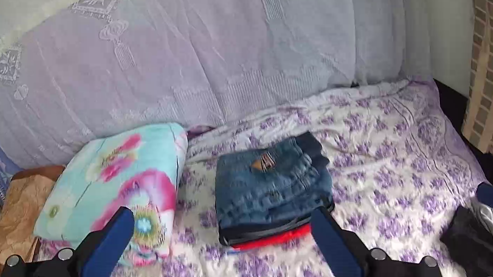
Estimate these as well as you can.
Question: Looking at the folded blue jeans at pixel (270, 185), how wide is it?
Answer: Approximately 0.226 m.

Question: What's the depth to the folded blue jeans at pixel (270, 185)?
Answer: Approximately 0.385 m.

